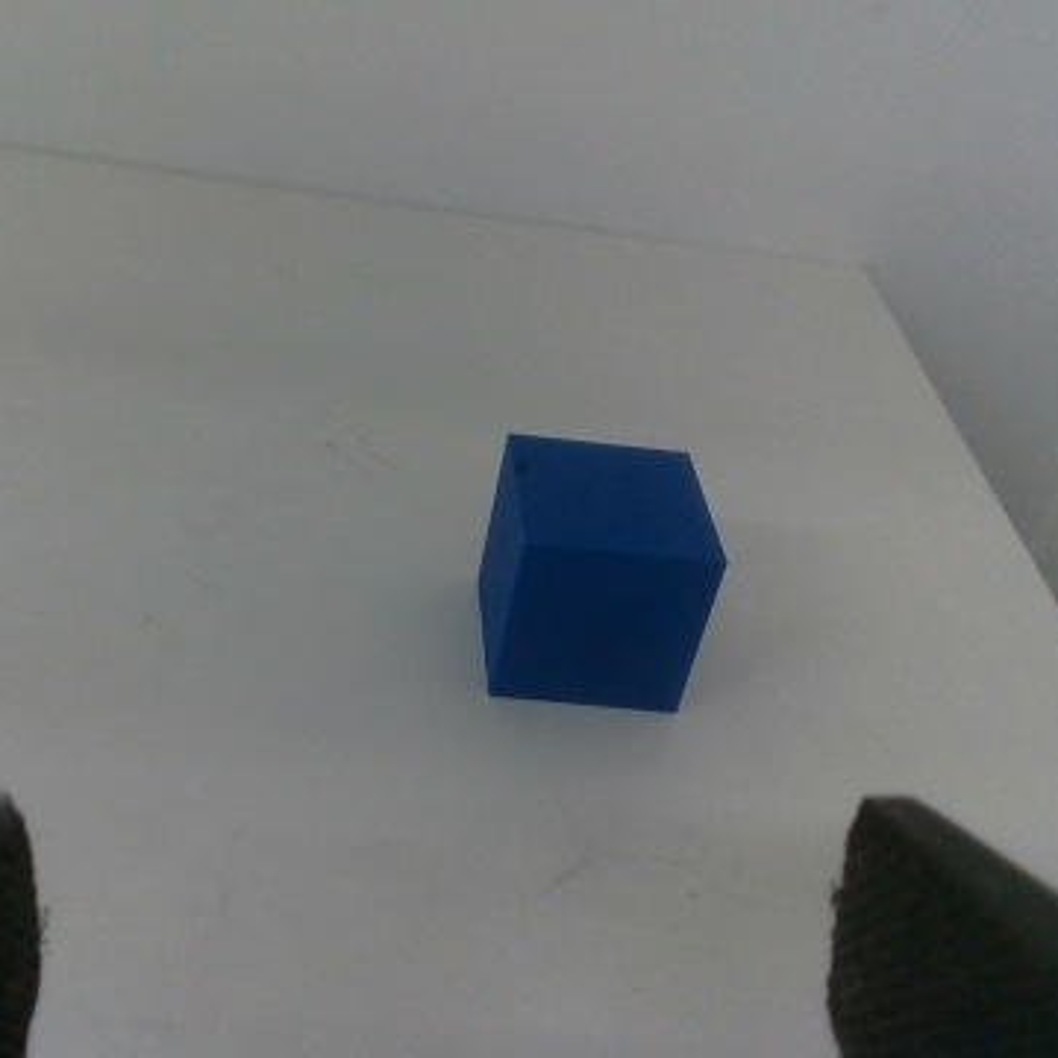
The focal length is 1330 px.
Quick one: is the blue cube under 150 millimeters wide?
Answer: Yes.
